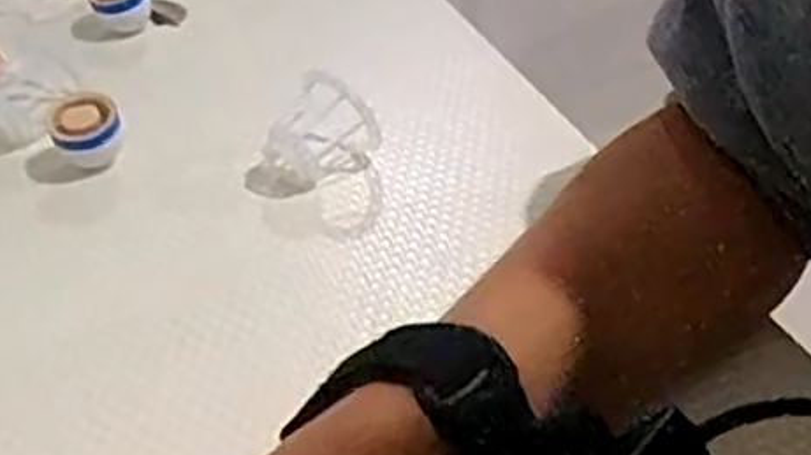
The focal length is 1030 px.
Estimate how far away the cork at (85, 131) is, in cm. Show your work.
Endpoints: (86, 92), (86, 171)
True size ≈ 3.1 cm
Apparent size = 171 − 92 = 79 px
Distance from the camera = focal length × true size ÷ apparent size = 1030 × 3.1 ÷ 79 = 40.4 cm
